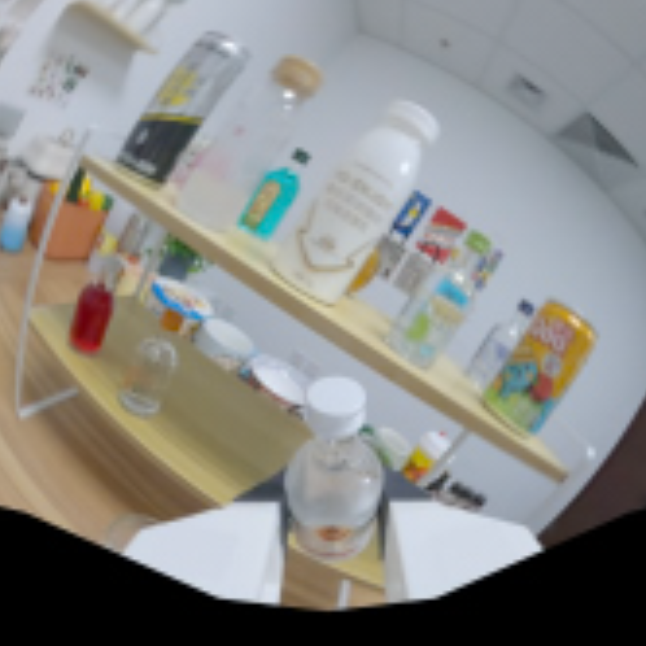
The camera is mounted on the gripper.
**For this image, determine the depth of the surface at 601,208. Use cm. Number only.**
166.9

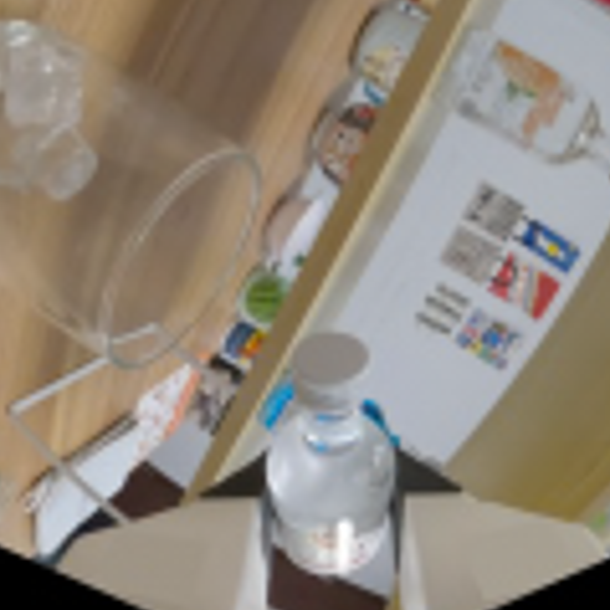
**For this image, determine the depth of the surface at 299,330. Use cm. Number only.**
17.5

